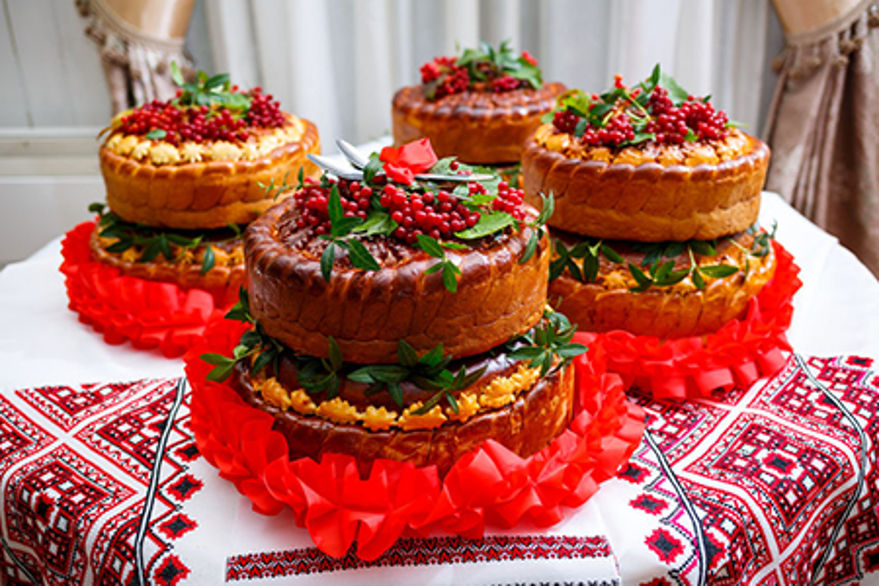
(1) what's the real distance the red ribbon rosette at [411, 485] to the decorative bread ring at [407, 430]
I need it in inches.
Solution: 2 inches
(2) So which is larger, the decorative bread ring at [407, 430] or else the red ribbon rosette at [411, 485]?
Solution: the red ribbon rosette
